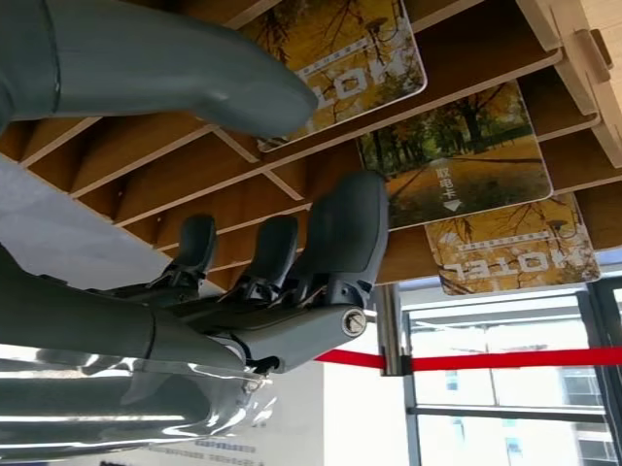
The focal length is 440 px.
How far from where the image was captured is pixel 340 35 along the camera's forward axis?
0.407 feet

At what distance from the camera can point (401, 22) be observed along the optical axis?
0.383ft

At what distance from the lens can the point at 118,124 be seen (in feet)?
0.629

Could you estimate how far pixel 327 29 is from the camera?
4.94 inches

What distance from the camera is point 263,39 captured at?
134 millimetres

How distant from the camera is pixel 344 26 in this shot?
12.3 cm

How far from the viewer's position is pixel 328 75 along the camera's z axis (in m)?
0.127
